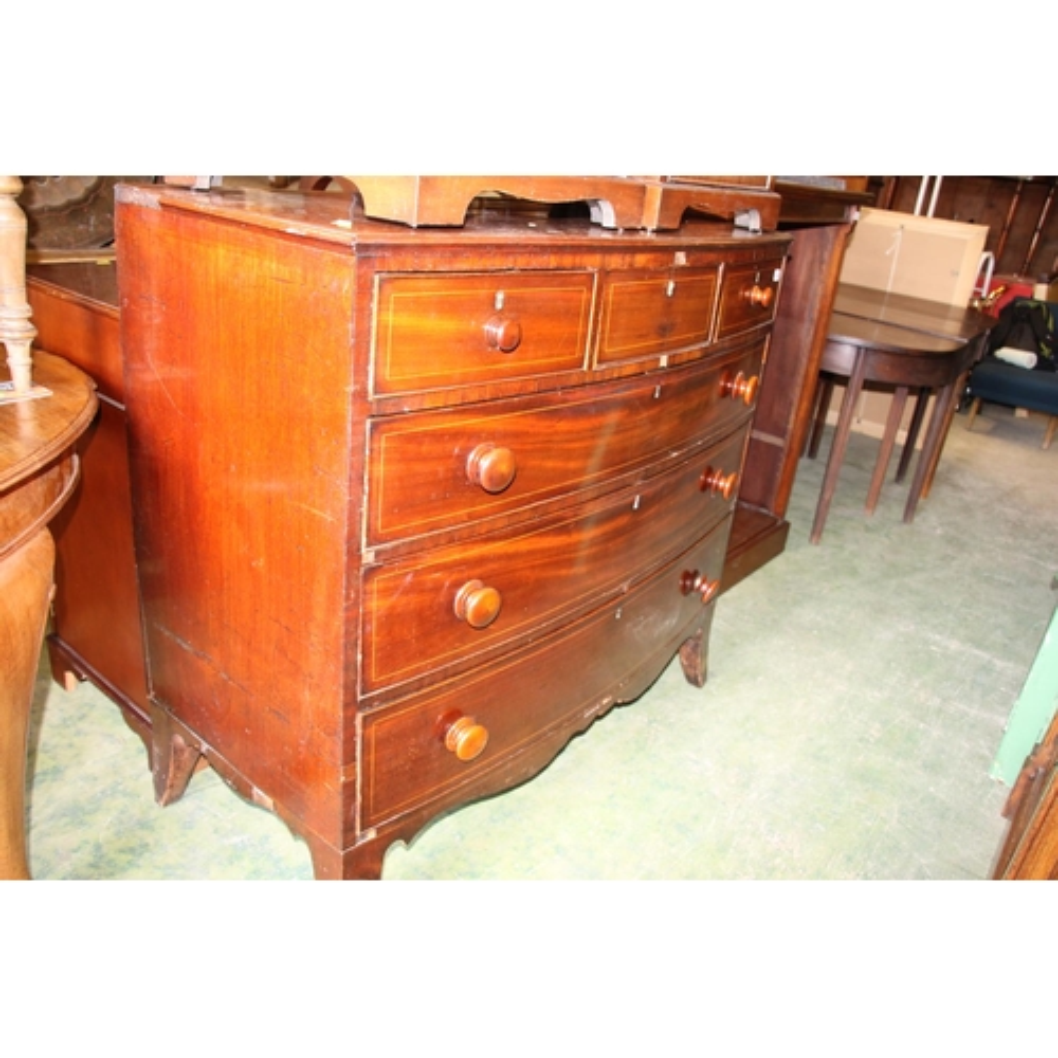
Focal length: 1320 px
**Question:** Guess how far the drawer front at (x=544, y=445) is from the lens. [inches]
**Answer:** 88.8 in

